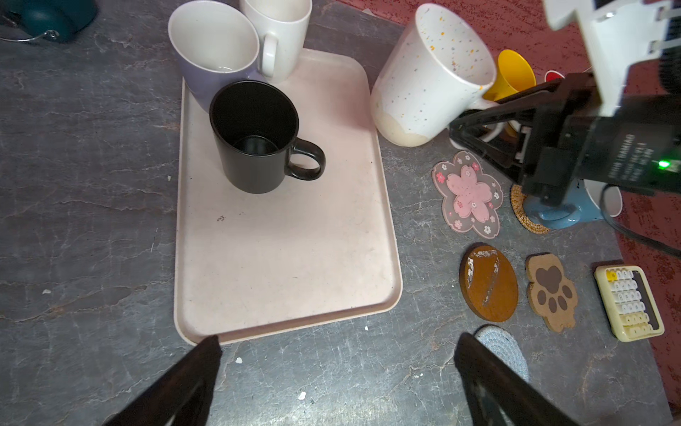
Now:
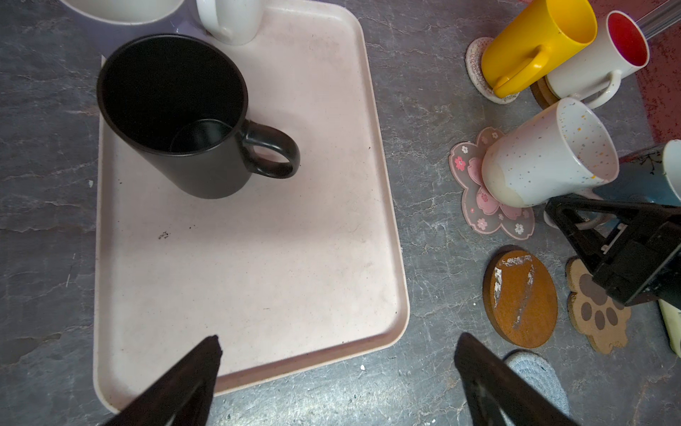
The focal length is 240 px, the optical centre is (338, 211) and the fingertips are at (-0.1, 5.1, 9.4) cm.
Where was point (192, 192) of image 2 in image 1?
[242, 188]
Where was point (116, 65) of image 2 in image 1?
[219, 98]
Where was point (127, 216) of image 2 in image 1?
[195, 203]
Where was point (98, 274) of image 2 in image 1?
[178, 243]
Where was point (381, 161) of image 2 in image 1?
[380, 172]
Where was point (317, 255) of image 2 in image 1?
[333, 240]
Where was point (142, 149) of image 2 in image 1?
[230, 147]
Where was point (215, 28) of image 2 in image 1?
[270, 74]
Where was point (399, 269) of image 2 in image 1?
[394, 254]
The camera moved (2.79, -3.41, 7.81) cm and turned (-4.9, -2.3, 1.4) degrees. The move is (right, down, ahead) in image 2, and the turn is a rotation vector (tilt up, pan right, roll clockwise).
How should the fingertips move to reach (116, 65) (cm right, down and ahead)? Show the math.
Same point in image 1: (219, 98)
Lens distortion: small
Corrected for the turn = (219, 98) rotated by (4.9, 2.3, -1.4) degrees = (223, 77)
Shift in x = 223 − 116 = 107 px
Pixels from centre = 223 − 338 = -115 px
Depth = (focal length × move right − pixels from centre × move ahead) ÷ shift = (240 × 2.79 − (-115) × 7.81) ÷ 107 = (669.6 − (-898.15)) ÷ 107 = 1567.75 ÷ 107 = 14.7 cm
Right of the camera ≈ -13.6 cm
Down from the camera ≈ -8.3 cm
From the fingertips = (right, down, depth) − fingertips = (-13.6, -8.3, 14.7) − (-0.1, 5.1, 9.4) = (-13.5, -13.4, 5.3) cm
Between the fingers? no
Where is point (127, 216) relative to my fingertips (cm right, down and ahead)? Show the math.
Same point in image 1: (195, 203)
Lens distortion: small
Corrected for the turn = (195, 203) rotated by (4.9, 2.3, -1.4) degrees = (207, 186)
Shift in x = 207 − 127 = 80 px
Pixels from centre = 207 − 338 = -131 px
Depth = (focal length × move right − pixels from centre × move ahead) ÷ shift = (240 × 2.79 − (-131) × 7.81) ÷ 80 = (669.6 − (-1023.11)) ÷ 80 = 1692.71 ÷ 80 = 21.2 cm
Right of the camera = (x − centre x) × depth ÷ focal length = (127 − 338) × 21.2 ÷ 240 = -18.6 cm
Down from the camera = (y − centre y) × depth ÷ focal length = (216 − 211) × 21.2 ÷ 240 = 0.4 cm
From the fingertips = (right, down, depth) − fingertips = (-18.6, 0.4, 21.2) − (-0.1, 5.1, 9.4) = (-18.5, -4.7, 11.8) cm
Between the fingers? no
